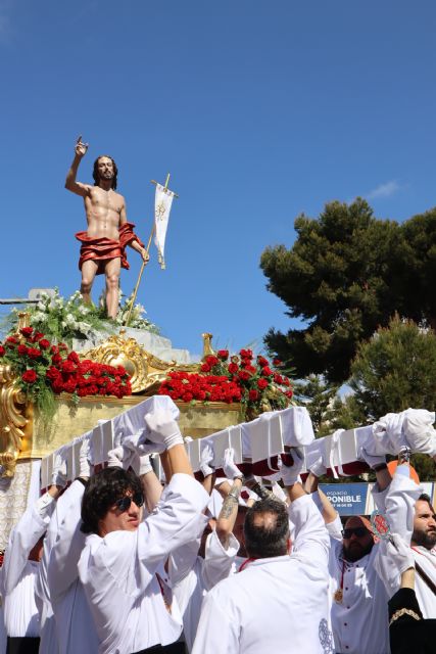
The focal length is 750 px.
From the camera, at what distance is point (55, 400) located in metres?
8.94

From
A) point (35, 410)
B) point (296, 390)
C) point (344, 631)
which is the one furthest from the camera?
point (296, 390)

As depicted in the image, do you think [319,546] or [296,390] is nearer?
[319,546]

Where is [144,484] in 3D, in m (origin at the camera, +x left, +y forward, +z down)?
(0.35, 3.58, 0.75)

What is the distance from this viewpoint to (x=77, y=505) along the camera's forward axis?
3.50 metres

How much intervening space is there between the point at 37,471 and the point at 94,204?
4.43 metres

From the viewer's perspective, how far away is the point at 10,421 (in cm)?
882

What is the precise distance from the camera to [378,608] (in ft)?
13.5

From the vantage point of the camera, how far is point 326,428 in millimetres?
20875

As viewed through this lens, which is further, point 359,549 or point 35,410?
point 35,410

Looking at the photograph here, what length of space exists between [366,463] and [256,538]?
6.23 feet

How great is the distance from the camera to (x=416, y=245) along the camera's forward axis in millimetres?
25109

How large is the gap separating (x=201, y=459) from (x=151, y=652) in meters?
2.41

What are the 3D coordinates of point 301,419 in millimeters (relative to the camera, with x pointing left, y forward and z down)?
(-448, 4035, 495)

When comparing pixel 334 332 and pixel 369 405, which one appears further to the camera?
pixel 334 332

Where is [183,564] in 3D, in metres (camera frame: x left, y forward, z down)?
(0.15, 3.28, 1.03)

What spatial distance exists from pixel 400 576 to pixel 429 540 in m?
0.73

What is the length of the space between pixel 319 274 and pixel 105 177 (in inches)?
567

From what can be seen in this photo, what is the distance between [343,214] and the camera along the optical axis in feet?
82.6

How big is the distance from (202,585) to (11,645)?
1.39 m

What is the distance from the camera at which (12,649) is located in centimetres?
490

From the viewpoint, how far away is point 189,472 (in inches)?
118

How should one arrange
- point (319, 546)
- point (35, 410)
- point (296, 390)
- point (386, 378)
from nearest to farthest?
point (319, 546)
point (35, 410)
point (386, 378)
point (296, 390)
